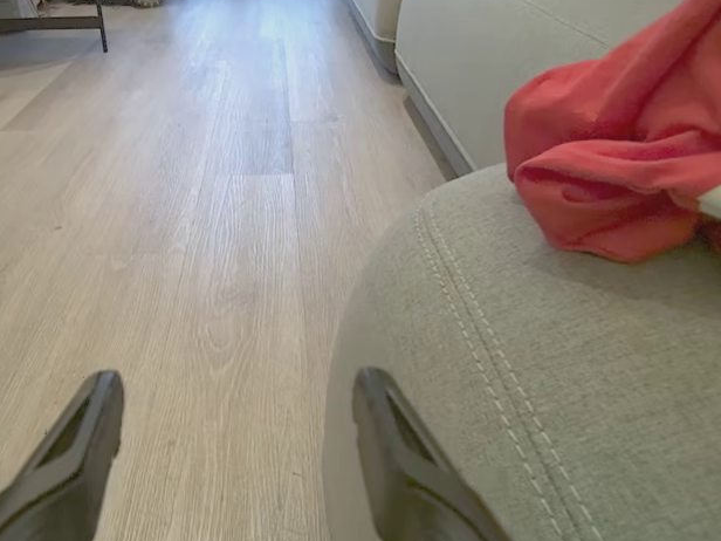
Query: Report the depth value at the seat seen at column 654, row 458.
Result: 17.5 cm
Query: Would you say pixel column 637, row 179 is behind pixel column 309, row 443, depth-wise, from the camera's view?
Result: no
Query: Range to pixel column 650, row 280?
Result: 23.3 cm
Query: I'd like the distance from the camera to pixel column 431, row 5.
Result: 119.6 cm
Query: Which of pixel column 521, row 438 and pixel column 151, row 353 is at the greater distance from the camera?
Result: pixel column 151, row 353
Query: Let me know the depth of pixel column 325, row 8.
Result: 254.2 cm
